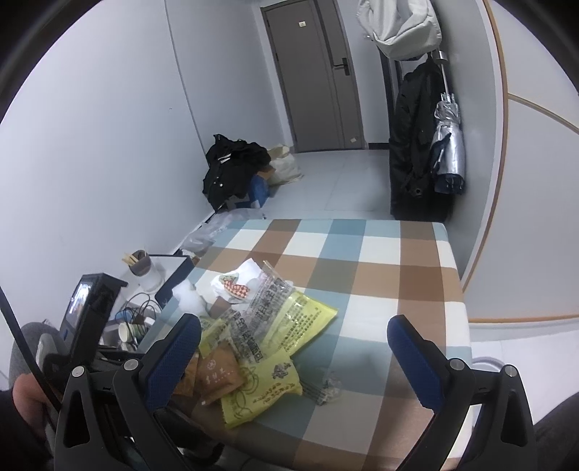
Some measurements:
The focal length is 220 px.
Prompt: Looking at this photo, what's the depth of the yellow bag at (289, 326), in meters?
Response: Approx. 0.220 m.

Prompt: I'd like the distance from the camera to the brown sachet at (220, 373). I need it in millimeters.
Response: Approx. 204 mm.

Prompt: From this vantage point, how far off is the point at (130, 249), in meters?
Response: Approx. 0.869 m.

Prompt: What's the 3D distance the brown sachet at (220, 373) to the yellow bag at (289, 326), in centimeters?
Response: Approx. 9.3 cm.

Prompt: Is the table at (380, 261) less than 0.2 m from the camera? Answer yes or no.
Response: No.

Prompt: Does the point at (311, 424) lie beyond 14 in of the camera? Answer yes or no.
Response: No.

